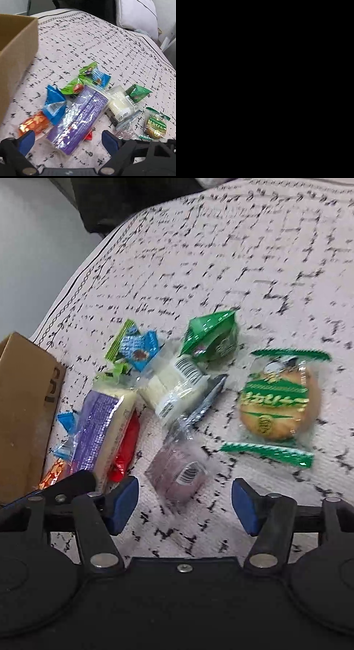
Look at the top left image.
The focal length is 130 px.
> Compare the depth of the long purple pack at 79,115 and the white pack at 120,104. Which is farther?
white pack
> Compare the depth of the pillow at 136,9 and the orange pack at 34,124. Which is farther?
pillow
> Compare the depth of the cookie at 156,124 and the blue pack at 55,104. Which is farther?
cookie
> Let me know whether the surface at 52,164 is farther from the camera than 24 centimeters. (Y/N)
N.
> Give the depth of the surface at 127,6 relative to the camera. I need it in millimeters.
465
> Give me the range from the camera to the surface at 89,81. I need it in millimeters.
228
